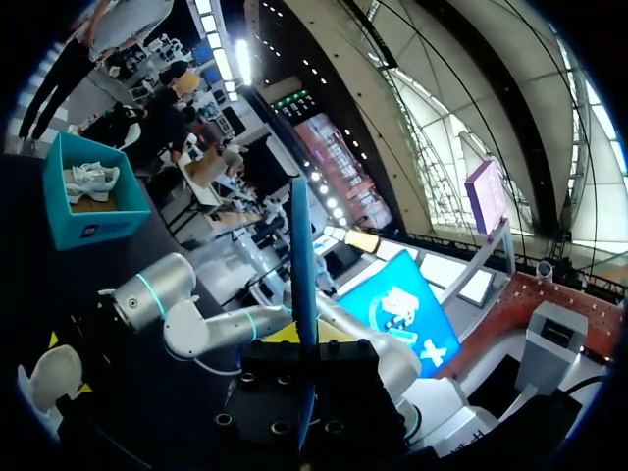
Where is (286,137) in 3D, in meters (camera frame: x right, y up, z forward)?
(-0.878, 3.451, 6.354)

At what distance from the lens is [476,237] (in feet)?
12.505

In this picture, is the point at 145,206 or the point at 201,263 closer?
the point at 145,206

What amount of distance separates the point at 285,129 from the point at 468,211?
245.07 inches

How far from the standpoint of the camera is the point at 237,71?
192.61 inches

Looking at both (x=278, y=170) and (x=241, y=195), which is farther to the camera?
(x=278, y=170)

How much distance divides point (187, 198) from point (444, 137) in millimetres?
5955

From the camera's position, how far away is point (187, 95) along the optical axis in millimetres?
3186

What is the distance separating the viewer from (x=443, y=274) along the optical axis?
117.20 inches

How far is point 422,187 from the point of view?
573.0 cm

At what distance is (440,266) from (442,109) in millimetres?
4049

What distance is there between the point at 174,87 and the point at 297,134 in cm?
439.9

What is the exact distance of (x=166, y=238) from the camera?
2.610ft

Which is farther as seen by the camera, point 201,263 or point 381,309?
point 201,263

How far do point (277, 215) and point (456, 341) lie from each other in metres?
4.575

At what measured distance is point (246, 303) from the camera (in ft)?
9.989

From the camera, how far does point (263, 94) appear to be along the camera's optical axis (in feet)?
19.000

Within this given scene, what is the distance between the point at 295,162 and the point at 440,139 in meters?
4.607

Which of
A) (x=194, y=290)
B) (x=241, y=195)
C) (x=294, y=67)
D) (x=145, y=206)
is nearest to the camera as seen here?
(x=145, y=206)

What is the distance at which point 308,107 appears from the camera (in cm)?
613.5

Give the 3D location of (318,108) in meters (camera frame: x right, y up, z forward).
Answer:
(0.217, 4.584, 6.171)

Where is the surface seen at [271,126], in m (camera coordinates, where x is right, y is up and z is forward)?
(-1.383, 3.877, 6.191)

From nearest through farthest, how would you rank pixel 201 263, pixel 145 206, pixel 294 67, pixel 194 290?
pixel 145 206, pixel 194 290, pixel 201 263, pixel 294 67
